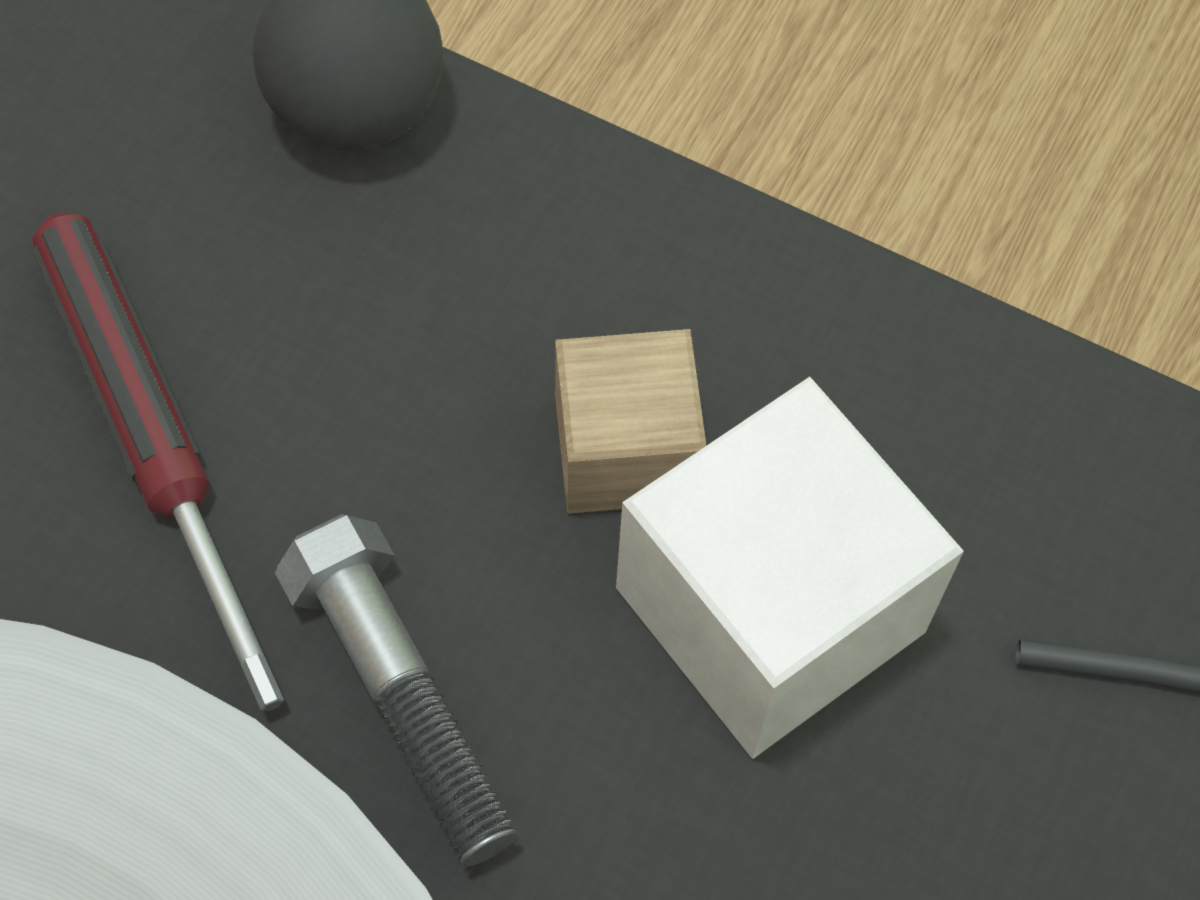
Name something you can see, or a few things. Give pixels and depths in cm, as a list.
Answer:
- screwdriver (141, 412): 39.4 cm
- cube (624, 413): 38.1 cm

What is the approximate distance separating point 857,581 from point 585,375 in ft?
0.229

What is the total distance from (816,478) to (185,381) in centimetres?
13.6

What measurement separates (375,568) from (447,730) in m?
0.038

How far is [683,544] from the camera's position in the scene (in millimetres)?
352

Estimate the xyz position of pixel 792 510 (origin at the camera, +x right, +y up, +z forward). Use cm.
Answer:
(3.4, -1.1, 35.5)

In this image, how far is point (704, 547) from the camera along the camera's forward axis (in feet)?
1.154

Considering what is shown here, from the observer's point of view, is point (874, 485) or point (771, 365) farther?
point (771, 365)

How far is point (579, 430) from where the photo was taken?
0.380m

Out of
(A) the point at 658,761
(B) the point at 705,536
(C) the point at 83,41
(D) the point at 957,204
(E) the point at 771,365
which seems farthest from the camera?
(D) the point at 957,204

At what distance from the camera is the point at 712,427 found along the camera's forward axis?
0.410 meters

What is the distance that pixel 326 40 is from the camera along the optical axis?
15.91 inches

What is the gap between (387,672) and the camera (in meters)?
0.370

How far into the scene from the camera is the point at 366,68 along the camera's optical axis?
1.332 feet

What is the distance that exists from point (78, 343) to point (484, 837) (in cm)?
13.2

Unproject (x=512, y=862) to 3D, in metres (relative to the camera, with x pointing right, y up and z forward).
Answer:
(-0.016, -0.076, 0.370)

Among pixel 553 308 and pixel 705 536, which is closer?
pixel 705 536

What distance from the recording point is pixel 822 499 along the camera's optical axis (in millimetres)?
356
